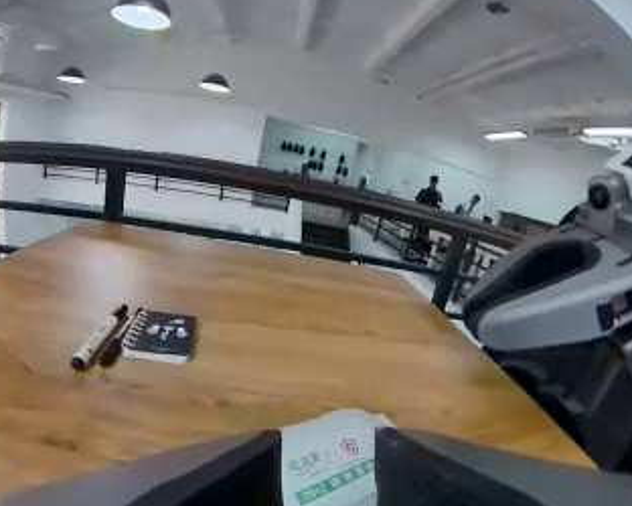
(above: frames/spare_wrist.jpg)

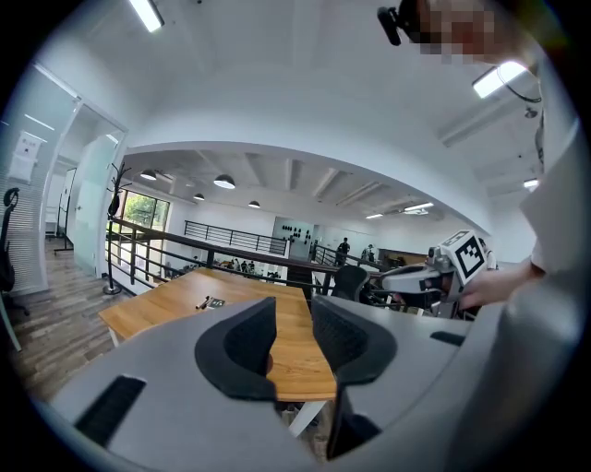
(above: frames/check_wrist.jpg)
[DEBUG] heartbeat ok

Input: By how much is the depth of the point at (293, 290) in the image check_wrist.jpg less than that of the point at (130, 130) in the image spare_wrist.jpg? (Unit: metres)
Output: 4.90m
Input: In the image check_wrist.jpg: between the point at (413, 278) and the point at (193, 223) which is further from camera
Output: the point at (193, 223)
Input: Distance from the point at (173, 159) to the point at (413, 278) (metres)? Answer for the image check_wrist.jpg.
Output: 6.76m
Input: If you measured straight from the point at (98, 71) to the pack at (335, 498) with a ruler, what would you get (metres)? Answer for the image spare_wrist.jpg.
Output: 8.31m
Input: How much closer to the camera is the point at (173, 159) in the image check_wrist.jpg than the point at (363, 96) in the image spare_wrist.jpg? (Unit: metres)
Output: 2.64m
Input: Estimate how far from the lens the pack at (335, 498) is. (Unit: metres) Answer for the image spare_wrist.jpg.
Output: 0.18m
